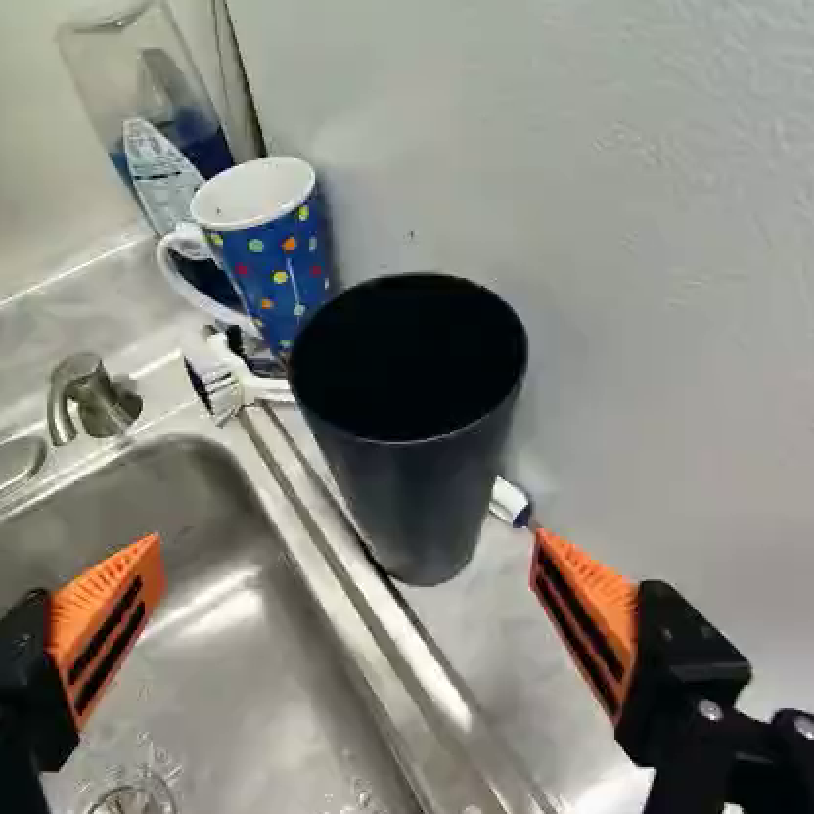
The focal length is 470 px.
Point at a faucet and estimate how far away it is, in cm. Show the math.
Location: (110, 404)
Edge pixels: (84, 352), (98, 437)
Size in the image = √((98 − 84)² + (437 − 352)²) = 86 px
True size ≈ 7.4 cm
Distance from the camera = focal length × true size ÷ size in the image = 470 × 7.4 ÷ 86 = 40.4 cm
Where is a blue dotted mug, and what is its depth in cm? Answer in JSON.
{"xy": [257, 214], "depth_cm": 32.1}
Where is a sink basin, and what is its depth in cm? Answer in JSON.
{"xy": [235, 732], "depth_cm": 44.3}
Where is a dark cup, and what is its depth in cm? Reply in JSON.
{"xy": [409, 364], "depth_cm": 22.5}
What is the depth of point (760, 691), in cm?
19.2
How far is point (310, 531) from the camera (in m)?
0.323
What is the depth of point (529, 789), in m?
0.222
